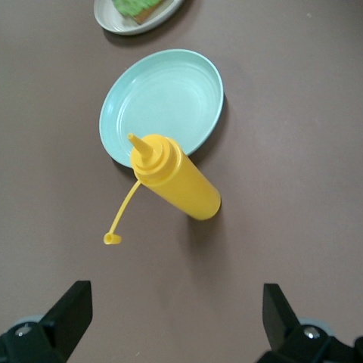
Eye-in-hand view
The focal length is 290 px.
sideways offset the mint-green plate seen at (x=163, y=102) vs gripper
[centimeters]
4.1 centimeters left to line up with the mint-green plate seen at (x=163, y=102).
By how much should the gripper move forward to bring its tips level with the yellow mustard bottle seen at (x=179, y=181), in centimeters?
Close to 10.6 centimeters.
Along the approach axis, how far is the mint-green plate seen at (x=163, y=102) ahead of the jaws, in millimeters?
302 millimeters from the fingertips.
